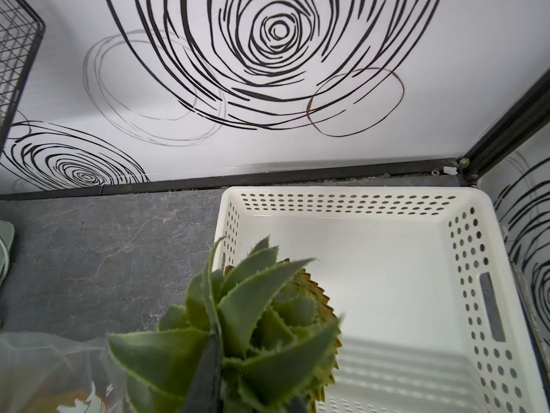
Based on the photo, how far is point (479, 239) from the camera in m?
0.326

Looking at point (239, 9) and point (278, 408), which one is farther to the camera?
point (239, 9)

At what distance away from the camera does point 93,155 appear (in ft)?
1.429

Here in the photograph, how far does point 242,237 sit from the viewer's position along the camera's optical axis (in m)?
0.416

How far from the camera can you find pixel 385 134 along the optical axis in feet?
1.341

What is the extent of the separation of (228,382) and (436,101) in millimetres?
408

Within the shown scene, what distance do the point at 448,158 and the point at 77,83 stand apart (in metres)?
0.597

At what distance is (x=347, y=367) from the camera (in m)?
0.339

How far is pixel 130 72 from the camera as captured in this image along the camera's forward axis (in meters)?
0.292

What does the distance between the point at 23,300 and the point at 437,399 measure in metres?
0.704

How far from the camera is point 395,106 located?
14.24 inches

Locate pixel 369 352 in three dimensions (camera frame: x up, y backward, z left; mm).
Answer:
(-182, -343, -123)

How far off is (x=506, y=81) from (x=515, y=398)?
0.323m

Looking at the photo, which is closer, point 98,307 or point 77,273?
point 98,307

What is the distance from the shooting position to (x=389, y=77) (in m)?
0.322

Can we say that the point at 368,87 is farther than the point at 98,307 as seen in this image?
No

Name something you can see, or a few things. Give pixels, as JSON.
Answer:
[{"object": "crown leaves", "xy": [258, 330]}]

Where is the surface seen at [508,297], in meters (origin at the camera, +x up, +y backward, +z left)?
(-0.088, -0.287, -0.238)
